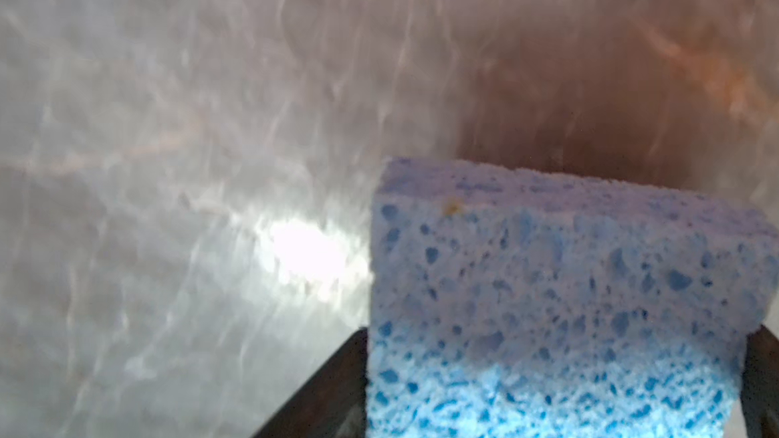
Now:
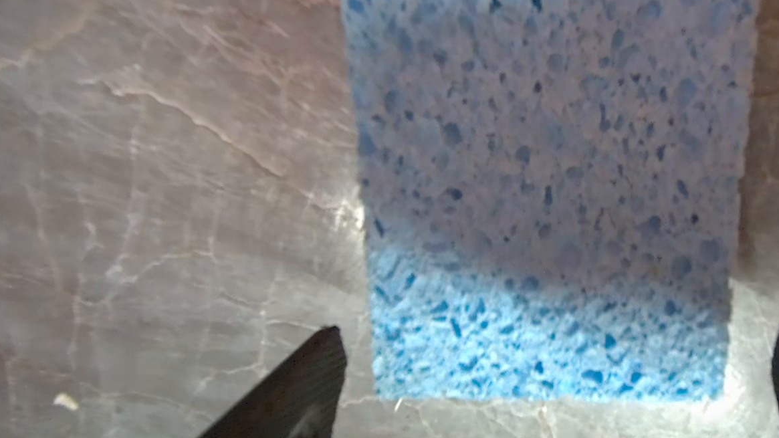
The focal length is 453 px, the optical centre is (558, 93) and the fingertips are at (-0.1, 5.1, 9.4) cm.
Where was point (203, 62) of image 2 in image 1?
[286, 193]
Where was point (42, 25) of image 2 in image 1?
[141, 135]
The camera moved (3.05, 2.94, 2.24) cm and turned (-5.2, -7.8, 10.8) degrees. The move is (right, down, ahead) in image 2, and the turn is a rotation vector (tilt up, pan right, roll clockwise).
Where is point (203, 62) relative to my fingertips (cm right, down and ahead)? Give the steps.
Match in image 1: (286, 193)
Lens distortion: small
Corrected for the turn = (286, 193) rotated by (5.2, 7.8, -10.8) degrees = (385, 185)
Parallax in x = 385 - 203 = 182 px
Pixels from centre = 385 - 558 = -173 px
Depth = (focal length * move right - pixels from centre * move ahead) / parallax = (453 * 3.05 - (-173) * 2.24) / 182 = (1381.65 - (-387.52)) / 182 = 1769.17 / 182 = 9.7 cm
Right of the camera = (x - centre x) * depth / focal length = (203 - 558) * 9.7 / 453 = -7.6 cm
Down from the camera = (y - centre y) * depth / focal length = (62 - 93) * 9.7 / 453 = -0.7 cm
Offset = (right, down, depth) - fingertips = (-7.6, -0.7, 9.7) - (-0.1, 5.1, 9.4) = (-7.5, -5.8, 0.3) cm
Would closing now pinch that exact spot? no
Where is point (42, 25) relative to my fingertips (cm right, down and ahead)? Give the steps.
Match in image 1: (141, 135)
Lens distortion: small
Corrected for the turn = (141, 135) rotated by (5.2, 7.8, -10.8) degrees = (256, 155)
Parallax in x = 256 - 42 = 214 px
Pixels from centre = 256 - 558 = -302 px
Depth = (focal length * move right - pixels from centre * move ahead) / parallax = (453 * 3.05 - (-302) * 2.24) / 214 = (1381.65 - (-676.48)) / 214 = 2058.13 / 214 = 9.6 cm
Right of the camera = (x - centre x) * depth / focal length = (42 - 558) * 9.6 / 453 = -10.9 cm
Down from the camera = (y - centre y) * depth / focal length = (25 - 93) * 9.6 / 453 = -1.4 cm
Offset = (right, down, depth) - fingertips = (-10.9, -1.4, 9.6) - (-0.1, 5.1, 9.4) = (-10.8, -6.5, 0.2) cm
Would closing now pinch that exact spot? no
